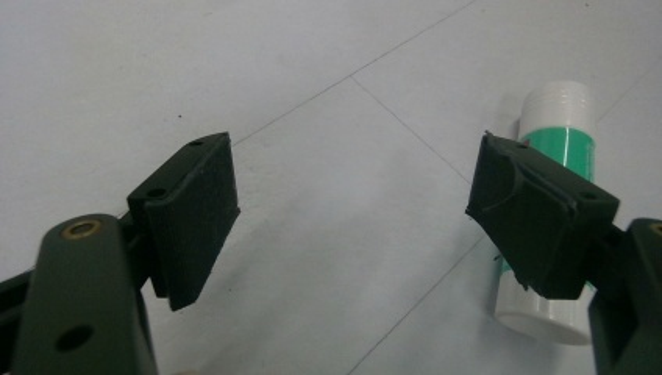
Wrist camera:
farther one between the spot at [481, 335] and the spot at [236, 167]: The spot at [236, 167]
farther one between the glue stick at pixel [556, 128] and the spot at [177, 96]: The spot at [177, 96]
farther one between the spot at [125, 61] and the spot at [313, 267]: The spot at [125, 61]
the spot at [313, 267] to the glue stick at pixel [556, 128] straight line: 102 millimeters
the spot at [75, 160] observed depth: 134 millimeters
